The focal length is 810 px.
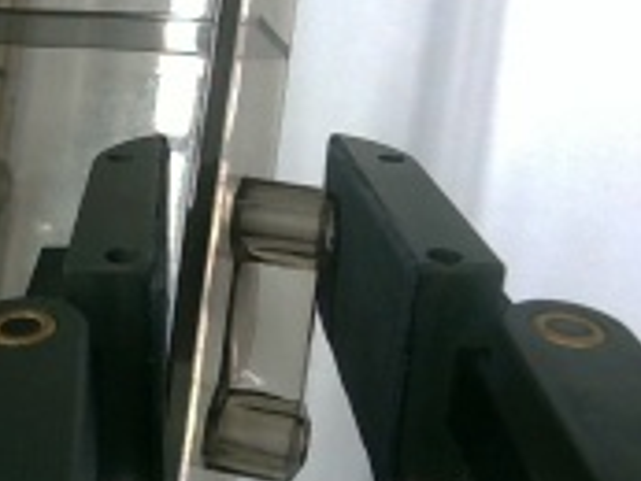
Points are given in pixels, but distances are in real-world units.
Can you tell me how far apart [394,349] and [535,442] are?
0.019 meters

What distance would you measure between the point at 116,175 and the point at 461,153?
0.239 feet

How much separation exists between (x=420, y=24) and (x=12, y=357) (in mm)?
106

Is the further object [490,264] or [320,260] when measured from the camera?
[320,260]

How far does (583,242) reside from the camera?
0.481 feet

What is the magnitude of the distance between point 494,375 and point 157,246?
3.6 centimetres

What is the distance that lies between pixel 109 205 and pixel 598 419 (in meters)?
0.054

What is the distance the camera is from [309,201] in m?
0.104

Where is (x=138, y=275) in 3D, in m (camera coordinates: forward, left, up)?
(0.077, 0.018, -0.003)

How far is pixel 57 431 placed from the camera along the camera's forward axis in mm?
60

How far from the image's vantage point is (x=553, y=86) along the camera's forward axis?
147 mm

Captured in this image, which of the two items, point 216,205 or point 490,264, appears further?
point 216,205

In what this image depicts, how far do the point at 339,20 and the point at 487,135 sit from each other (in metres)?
0.034

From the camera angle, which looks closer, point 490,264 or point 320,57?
point 490,264

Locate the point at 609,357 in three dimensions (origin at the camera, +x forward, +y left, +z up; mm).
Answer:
(75, -25, -10)

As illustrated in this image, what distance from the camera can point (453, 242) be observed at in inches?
3.34

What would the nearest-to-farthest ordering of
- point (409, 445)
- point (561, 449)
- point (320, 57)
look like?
point (561, 449) → point (409, 445) → point (320, 57)

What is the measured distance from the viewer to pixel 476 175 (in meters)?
0.149

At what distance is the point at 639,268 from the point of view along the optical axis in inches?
5.73

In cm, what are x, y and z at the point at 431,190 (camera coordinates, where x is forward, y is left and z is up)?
(9.6, -1.2, 0.6)

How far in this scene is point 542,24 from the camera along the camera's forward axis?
0.148 metres

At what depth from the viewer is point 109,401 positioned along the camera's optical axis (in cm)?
8.0

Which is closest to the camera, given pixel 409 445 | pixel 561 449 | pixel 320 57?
pixel 561 449
